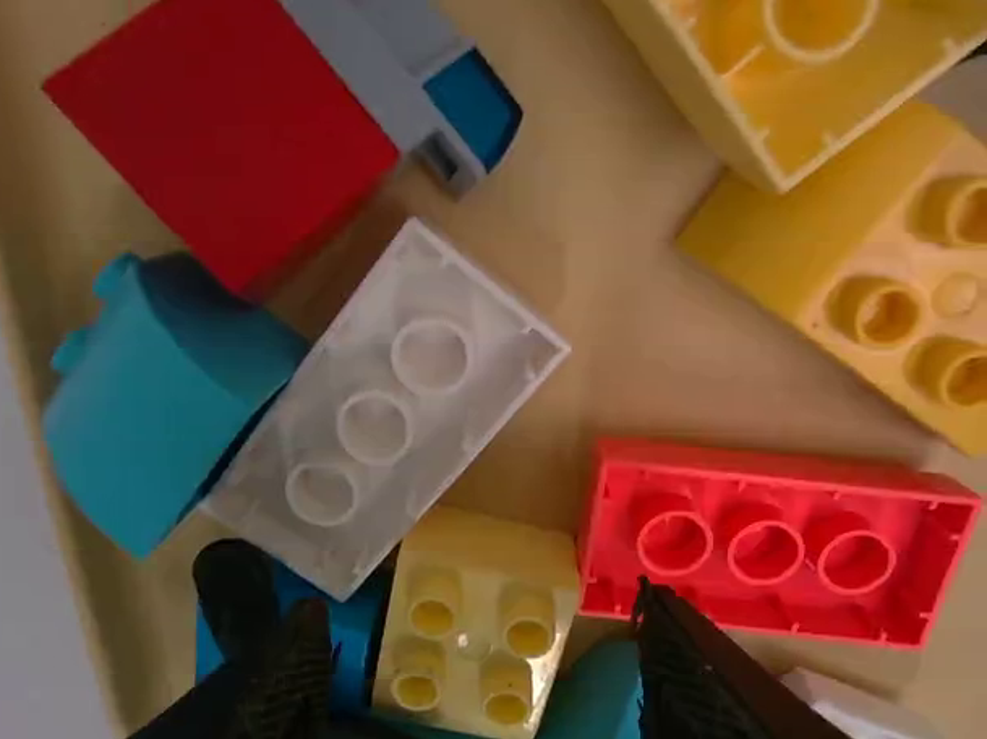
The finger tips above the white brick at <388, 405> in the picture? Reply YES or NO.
NO
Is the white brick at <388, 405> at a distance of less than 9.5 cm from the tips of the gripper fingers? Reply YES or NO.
YES
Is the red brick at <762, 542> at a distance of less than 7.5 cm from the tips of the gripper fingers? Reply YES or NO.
YES
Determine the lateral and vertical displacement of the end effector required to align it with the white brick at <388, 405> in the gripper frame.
left 1.6 cm, then up 2.4 cm
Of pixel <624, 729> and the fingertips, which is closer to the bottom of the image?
pixel <624, 729>
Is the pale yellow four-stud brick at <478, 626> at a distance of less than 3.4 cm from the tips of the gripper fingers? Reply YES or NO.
YES
